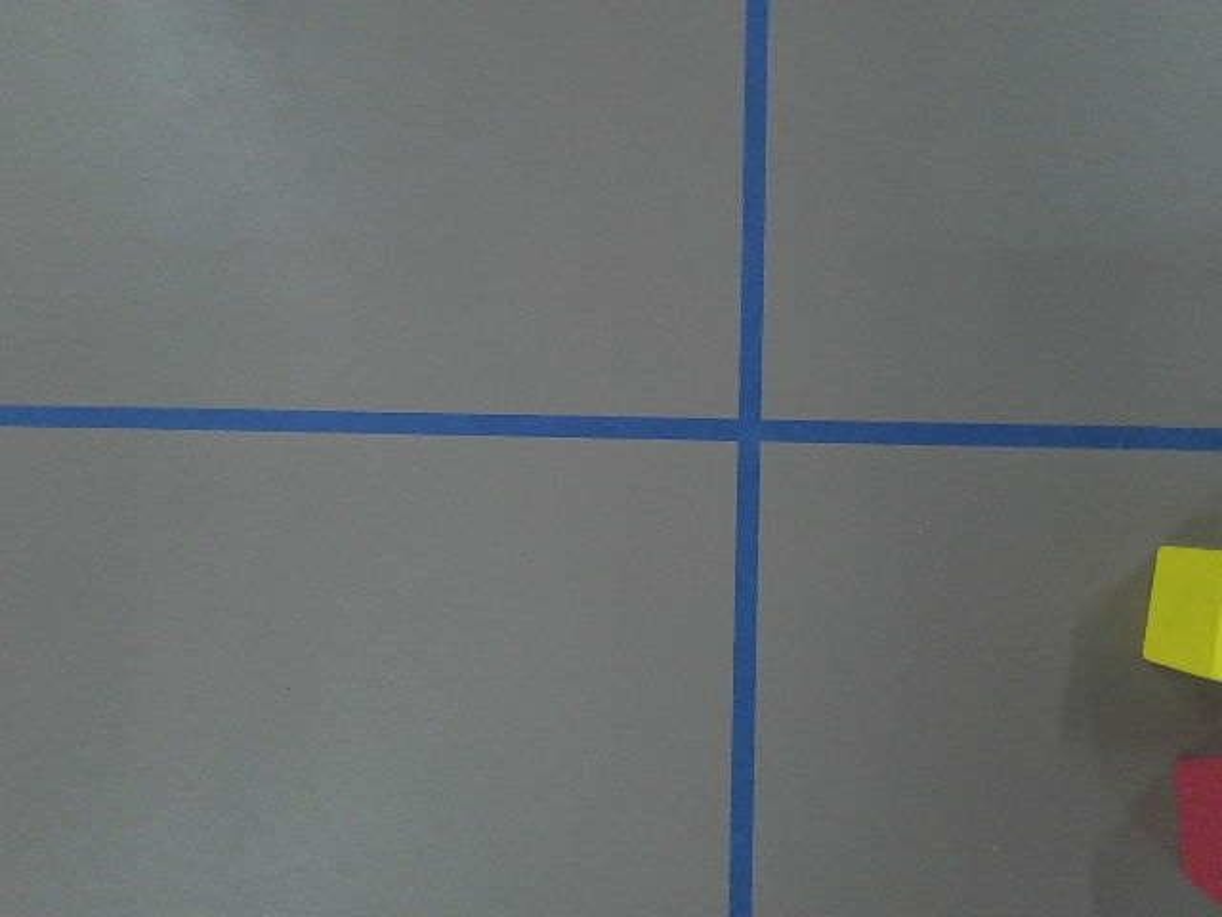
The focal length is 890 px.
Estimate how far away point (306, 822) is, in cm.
40.9
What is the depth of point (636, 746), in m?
0.399
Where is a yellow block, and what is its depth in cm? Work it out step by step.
Location: (1186, 600)
Endpoints: (1182, 549), (1182, 669)
Size in the image = 669 − 549 = 120 px
True size ≈ 4.9 cm
Distance = focal length × true size / size in the image = 890 × 4.9 / 120 = 36.3 cm
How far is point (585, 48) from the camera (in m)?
0.409
